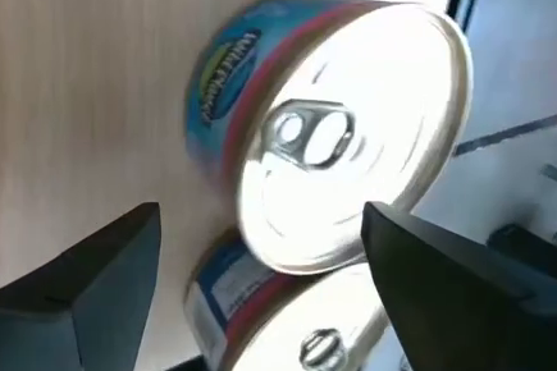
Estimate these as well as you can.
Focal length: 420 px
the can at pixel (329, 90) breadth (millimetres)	76
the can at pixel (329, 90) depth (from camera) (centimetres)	11
